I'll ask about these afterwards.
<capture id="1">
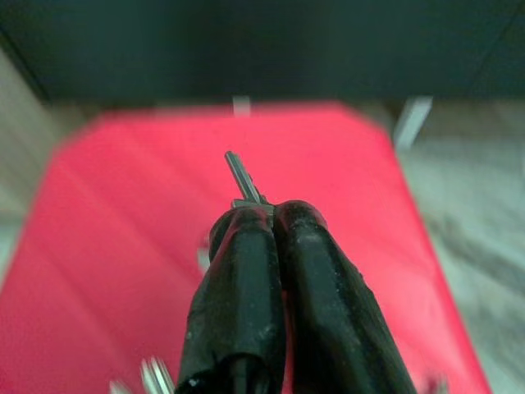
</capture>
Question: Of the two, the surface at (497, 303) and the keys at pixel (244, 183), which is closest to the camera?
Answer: It looks like the keys at pixel (244, 183) is nearer.

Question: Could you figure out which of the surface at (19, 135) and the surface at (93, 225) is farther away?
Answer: The surface at (19, 135).

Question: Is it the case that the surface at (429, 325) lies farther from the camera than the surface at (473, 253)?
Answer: nope

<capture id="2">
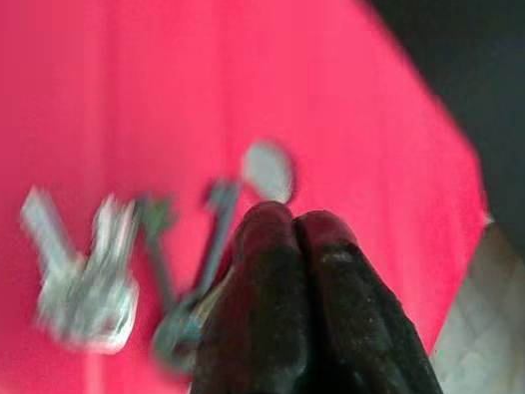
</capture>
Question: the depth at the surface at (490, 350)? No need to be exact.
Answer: 0.86 m.

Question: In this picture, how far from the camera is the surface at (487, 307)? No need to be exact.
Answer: Maybe 0.87 m.

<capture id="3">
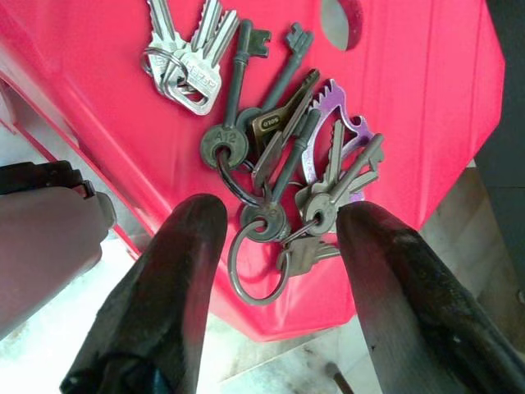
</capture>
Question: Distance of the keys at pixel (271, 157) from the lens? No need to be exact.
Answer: The depth is 0.13 m.

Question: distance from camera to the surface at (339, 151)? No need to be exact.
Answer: That's 0.16 m.

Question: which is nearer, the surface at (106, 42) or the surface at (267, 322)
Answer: The surface at (106, 42) is the nearer one.

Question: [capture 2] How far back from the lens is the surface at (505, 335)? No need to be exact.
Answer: That's 0.88 m.

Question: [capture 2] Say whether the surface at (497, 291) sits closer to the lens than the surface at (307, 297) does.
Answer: nope

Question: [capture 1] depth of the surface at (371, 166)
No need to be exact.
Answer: That's 0.23 m.

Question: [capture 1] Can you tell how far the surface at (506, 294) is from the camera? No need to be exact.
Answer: Close to 0.63 m.

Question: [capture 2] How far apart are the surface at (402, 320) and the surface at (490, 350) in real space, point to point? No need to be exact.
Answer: Looks like 0.98 m.

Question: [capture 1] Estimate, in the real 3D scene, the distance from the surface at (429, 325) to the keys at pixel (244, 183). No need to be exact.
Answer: Best guess: 0.13 m.

